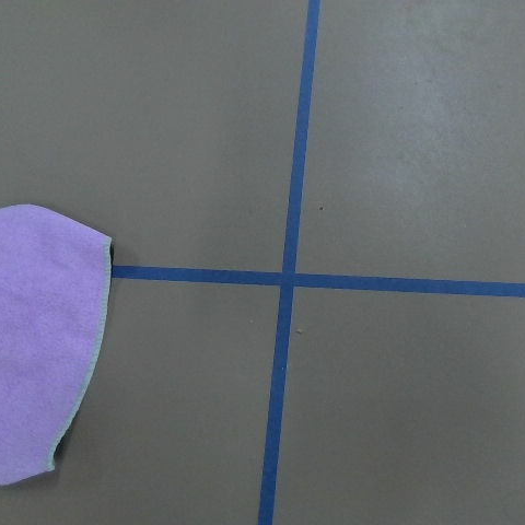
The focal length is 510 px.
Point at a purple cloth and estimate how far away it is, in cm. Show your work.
Location: (43, 263)
Endpoints: (43, 208), (43, 471)
Size in pixels = 471 - 208 = 263 px
True size ≈ 18.8 cm
Distance = focal length × true size / size in pixels = 510 × 18.8 / 263 = 36.5 cm
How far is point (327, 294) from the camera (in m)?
0.369
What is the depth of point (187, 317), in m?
0.372
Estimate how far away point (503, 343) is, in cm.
35.2
